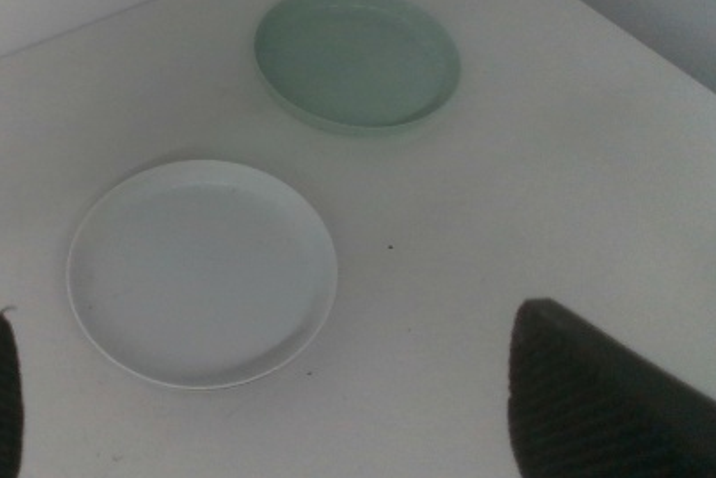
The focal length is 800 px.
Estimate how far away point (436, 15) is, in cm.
76.3
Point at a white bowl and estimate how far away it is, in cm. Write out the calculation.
Location: (201, 272)
Edges: (68, 274), (336, 274)
Apparent size = 336 - 68 = 268 px
Physical size ~ 18.9 cm
Distance = focal length * physical size / apparent size = 800 * 18.9 / 268 = 56.4 cm
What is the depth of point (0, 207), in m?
0.604
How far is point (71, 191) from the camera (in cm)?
61.5
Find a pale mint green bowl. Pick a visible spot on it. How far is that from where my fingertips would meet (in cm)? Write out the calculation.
Where the fingertips would meet: at (272, 357), depth ~ 11.9 cm
Pale mint green bowl: at (359, 57), depth ~ 71.7 cm
Ahead = object depth - fingertip depth = 71.7 - 11.9 = 59.8 cm
Right of the fingertips ~ 9.7 cm
Down from the fingertips ~ -12.3 cm
Distance = sqrt(ahead**2 + right**2 + down**2) = sqrt(59.8**2 + 9.7**2 + (-12.3)**2) = 61.8 cm
